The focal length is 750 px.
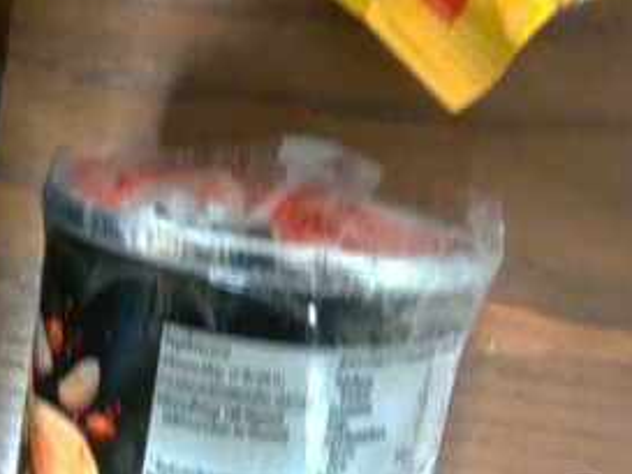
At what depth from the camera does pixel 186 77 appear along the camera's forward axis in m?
0.149

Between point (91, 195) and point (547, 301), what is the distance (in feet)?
0.332

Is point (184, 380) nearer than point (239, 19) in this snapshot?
Yes

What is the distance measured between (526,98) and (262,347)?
0.300 feet

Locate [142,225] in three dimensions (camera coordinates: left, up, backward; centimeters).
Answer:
(2.1, 0.1, -8.7)

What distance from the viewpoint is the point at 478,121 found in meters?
0.154

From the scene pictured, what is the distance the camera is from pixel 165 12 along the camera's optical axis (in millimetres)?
147

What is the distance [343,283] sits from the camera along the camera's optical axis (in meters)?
0.087

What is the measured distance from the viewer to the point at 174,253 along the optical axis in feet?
0.278

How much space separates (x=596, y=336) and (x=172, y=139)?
0.308 ft

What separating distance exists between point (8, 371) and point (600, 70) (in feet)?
0.440

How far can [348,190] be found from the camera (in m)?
0.152

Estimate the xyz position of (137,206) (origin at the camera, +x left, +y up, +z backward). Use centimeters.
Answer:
(2.1, 0.4, -8.8)

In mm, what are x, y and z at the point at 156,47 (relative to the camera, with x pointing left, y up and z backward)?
(32, 38, -148)

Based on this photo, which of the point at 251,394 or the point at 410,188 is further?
the point at 410,188

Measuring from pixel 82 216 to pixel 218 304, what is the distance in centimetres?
2.3

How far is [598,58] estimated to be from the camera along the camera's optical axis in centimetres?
15.3

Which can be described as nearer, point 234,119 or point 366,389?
point 366,389

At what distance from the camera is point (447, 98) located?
120mm

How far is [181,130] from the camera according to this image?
0.493 feet
